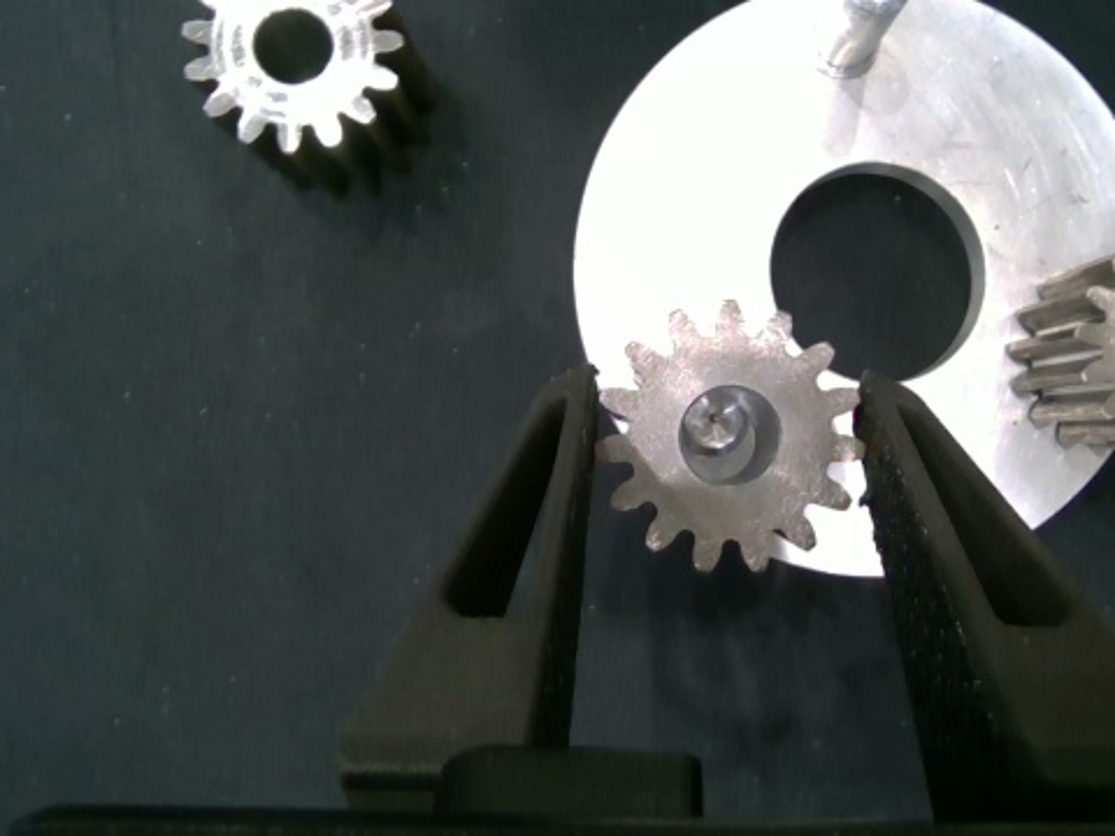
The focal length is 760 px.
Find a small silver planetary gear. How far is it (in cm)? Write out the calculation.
Location: (319, 70)
Endpoints: (210, 95), (428, 95)
Size in the image = 428 - 210 = 218 px
Real size ≈ 4.2 cm
Distance from the camera = focal length · real size / size in the image = 760 · 4.2 / 218 = 14.6 cm
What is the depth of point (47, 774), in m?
0.162
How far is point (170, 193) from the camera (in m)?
0.166
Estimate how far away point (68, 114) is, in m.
0.165
